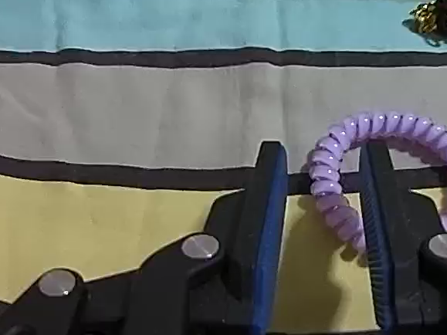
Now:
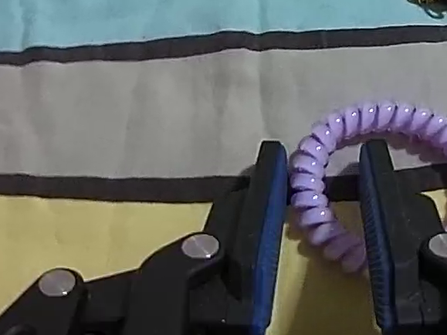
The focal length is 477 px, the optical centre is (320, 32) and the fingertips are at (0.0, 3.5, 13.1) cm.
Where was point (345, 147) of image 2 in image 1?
[356, 147]
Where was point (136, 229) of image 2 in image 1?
[167, 214]
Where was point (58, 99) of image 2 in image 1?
[92, 98]
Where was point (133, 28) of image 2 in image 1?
[164, 39]
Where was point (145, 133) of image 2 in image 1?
[176, 132]
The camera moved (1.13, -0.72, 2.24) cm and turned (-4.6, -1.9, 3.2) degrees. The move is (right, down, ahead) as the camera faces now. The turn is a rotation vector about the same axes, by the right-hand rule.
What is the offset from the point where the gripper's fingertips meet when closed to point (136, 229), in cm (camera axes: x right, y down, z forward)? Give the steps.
In image 1: (167, 214)
Lens distortion: too large to triangulate
Estimated depth ≈ 11.3 cm
Right of the camera ≈ -4.9 cm
Down from the camera ≈ 5.3 cm
Offset = (right, down, depth) − fingertips = (-4.9, 5.3, 11.3) − (0.0, 3.5, 13.1) = (-4.9, 1.8, -1.8) cm
Is that point where the fingertips would close? maybe
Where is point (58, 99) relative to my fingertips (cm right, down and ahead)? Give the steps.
In image 1: (92, 98)
Lens distortion: too large to triangulate
Estimated depth ≈ 14.1 cm
Right of the camera ≈ -8.8 cm
Down from the camera ≈ 2.3 cm
Offset = (right, down, depth) − fingertips = (-8.8, 2.3, 14.1) − (0.0, 3.5, 13.1) = (-8.8, -1.2, 1.0) cm
Is that point where the fingertips would close? no
